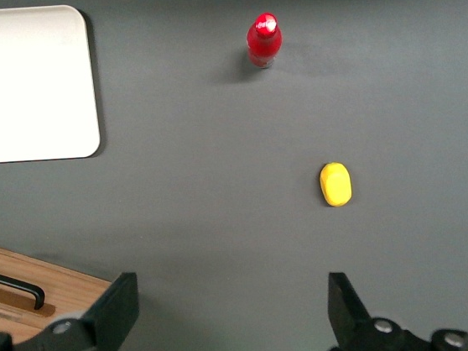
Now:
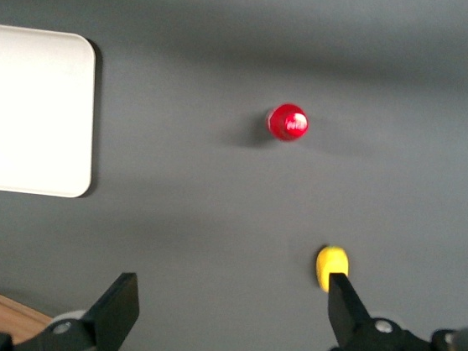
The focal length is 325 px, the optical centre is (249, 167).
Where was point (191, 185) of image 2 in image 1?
[192, 127]
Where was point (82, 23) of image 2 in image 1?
out of view
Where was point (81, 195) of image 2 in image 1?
[94, 153]
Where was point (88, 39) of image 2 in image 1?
[77, 8]
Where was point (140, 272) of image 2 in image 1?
[159, 218]
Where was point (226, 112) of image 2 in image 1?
[212, 52]
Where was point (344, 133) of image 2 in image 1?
[324, 53]
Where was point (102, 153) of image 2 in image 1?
[106, 111]
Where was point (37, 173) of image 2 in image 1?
[52, 140]
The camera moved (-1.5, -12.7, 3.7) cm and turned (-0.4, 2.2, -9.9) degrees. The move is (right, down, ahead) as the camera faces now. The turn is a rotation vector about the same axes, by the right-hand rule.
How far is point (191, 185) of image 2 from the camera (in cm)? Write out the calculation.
Match in image 1: (192, 127)
Lens distortion: small
Without the rotation = (192, 127) rotated by (0.4, -2.2, 9.9) degrees = (187, 114)
Parallax in y = 114 − 185 = -71 px
Pixels from centre = 114 − 167 = -53 px
Depth = (focal length × move down − pixels from centre × move ahead) / parallax = (325 × (-12.7) − (-53) × 3.7) / (-71) = (-4127.5 − (-196.1)) / (-71) = -3931.4 / (-71) = 55.4 cm
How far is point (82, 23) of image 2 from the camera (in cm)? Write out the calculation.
Match in image 1: out of view, so can't triangulate
Depth ≈ 50.9 cm
